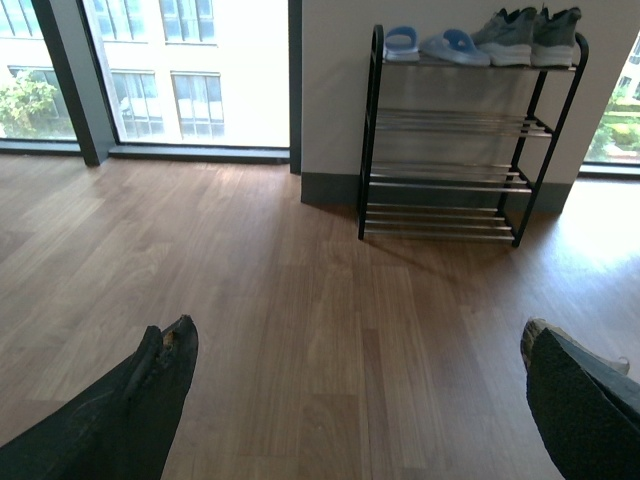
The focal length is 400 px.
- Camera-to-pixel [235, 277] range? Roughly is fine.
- 978 millimetres
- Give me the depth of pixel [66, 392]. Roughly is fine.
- 695 millimetres
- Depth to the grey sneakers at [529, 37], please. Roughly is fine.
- 863 millimetres
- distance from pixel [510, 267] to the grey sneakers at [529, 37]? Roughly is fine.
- 536 millimetres
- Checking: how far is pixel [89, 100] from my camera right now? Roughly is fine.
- 1455 millimetres
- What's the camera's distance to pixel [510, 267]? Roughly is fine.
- 1023 millimetres
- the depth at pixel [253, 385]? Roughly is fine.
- 719 millimetres
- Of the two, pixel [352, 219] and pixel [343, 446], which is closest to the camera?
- pixel [343, 446]
